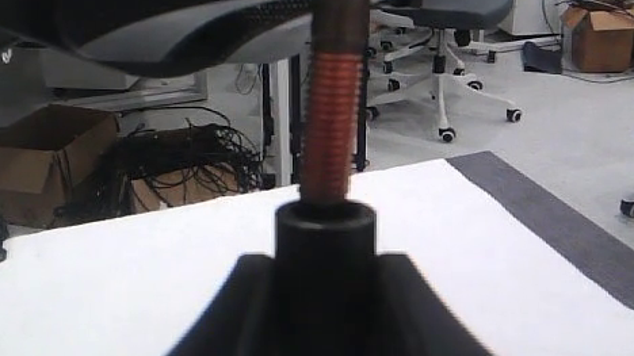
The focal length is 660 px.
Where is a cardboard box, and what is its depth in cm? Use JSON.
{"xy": [600, 35], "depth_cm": 324.3}
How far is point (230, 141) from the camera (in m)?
2.260
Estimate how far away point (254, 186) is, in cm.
209.4
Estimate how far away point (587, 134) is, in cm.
269.2
